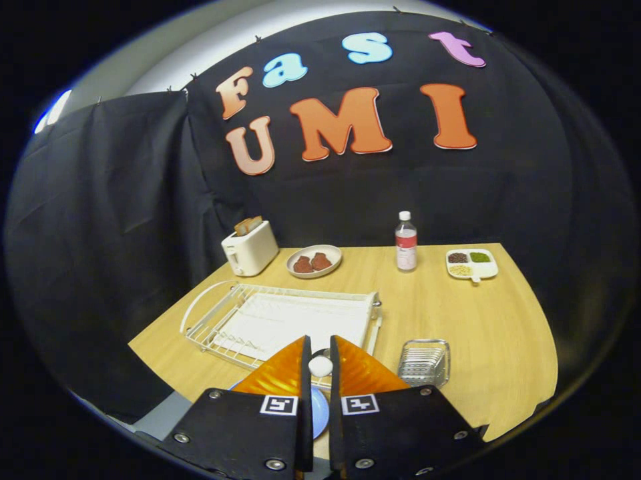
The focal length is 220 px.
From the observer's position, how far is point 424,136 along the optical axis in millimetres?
594

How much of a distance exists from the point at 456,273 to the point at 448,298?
0.338ft

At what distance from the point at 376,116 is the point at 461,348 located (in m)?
0.790

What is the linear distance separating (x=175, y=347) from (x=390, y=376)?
2.004ft

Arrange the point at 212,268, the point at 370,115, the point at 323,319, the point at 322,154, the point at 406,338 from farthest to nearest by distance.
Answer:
the point at 212,268 → the point at 322,154 → the point at 370,115 → the point at 323,319 → the point at 406,338

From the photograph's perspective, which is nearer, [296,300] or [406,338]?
[406,338]

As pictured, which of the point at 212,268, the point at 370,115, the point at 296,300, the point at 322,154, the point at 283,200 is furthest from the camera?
the point at 212,268

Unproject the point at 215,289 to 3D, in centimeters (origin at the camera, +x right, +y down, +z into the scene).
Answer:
(-37.9, 20.2, 70.4)

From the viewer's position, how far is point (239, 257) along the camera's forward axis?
716 mm

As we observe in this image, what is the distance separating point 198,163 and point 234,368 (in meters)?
1.107

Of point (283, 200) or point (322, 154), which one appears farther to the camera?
point (283, 200)

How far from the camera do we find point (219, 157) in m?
0.945

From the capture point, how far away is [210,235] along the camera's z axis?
3.393ft

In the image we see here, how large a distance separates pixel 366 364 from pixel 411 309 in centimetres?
40.8

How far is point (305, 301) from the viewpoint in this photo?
0.535m

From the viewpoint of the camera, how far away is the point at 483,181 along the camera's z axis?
0.576 metres

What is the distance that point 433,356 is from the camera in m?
0.261

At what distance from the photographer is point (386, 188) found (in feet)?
2.404

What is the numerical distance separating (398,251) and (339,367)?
0.530 m

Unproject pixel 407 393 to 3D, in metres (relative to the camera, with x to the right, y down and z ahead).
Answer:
(0.035, 0.069, 0.060)

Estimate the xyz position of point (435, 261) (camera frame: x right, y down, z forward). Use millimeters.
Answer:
(352, 71, 605)

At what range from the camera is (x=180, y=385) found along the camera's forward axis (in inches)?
11.78
